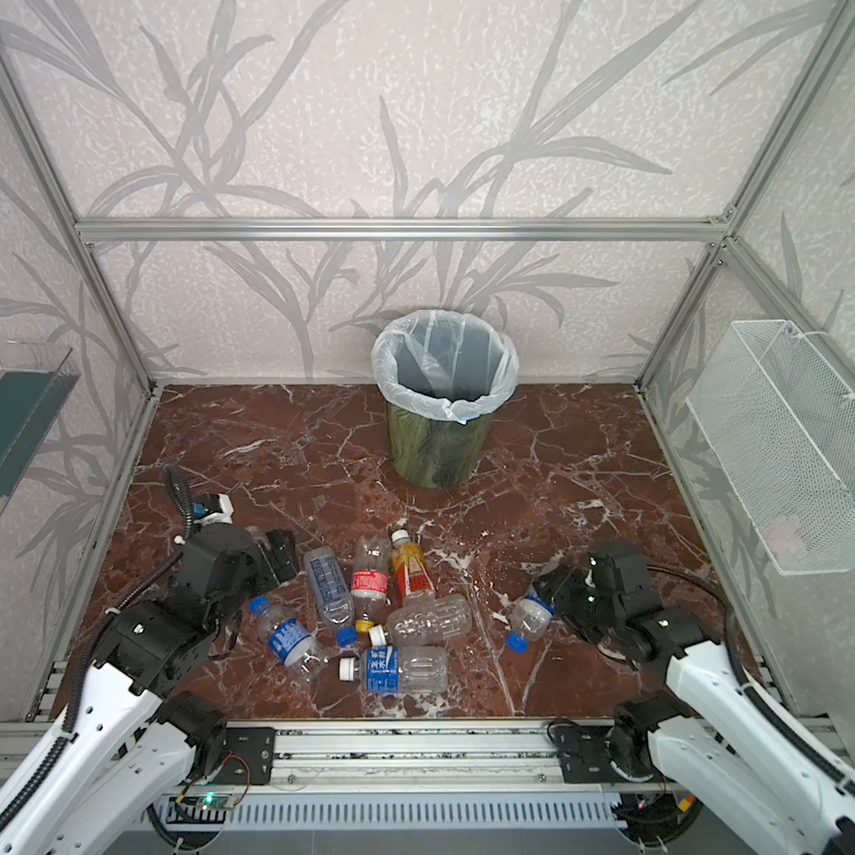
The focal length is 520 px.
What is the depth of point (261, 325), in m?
1.17
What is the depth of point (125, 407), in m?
1.21
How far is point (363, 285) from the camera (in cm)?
108.8
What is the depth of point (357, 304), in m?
1.13
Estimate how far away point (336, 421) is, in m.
1.17
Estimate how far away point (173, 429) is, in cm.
115.4
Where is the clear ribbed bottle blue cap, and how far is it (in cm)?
(330, 583), 86.5 cm
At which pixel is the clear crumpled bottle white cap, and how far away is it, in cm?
(449, 617), 83.1 cm
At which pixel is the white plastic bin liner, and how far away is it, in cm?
(455, 365), 103.9 cm
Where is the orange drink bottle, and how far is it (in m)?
(415, 578), 0.866 m
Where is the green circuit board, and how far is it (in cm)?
(212, 799), 71.9 cm
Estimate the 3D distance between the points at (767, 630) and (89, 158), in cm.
141.8
